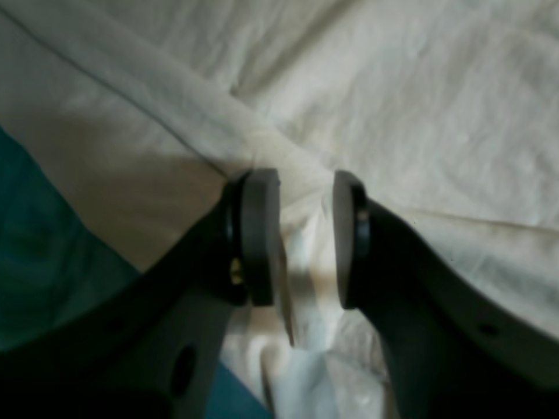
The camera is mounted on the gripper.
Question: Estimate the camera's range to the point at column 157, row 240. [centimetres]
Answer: 21.0 cm

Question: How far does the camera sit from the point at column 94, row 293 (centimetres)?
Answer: 22.5 cm

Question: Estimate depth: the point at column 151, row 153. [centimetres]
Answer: 22.2 cm

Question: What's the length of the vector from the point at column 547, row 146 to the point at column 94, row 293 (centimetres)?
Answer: 28.0 cm

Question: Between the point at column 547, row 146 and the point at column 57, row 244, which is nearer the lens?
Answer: the point at column 547, row 146

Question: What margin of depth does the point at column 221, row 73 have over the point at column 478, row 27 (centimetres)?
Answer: 5.2 cm

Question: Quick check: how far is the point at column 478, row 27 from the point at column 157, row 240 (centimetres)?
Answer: 22.2 cm

